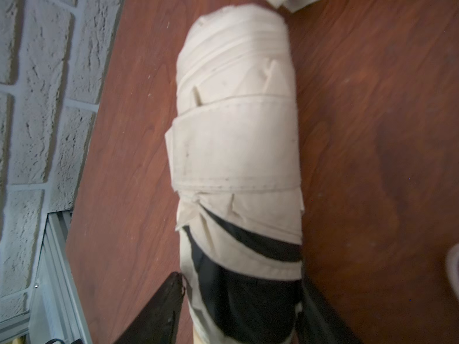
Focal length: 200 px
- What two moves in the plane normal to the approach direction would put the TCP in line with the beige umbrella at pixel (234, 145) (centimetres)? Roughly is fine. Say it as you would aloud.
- left by zero centimetres; up by seven centimetres
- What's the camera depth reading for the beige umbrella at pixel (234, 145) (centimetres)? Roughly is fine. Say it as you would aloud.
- seven centimetres
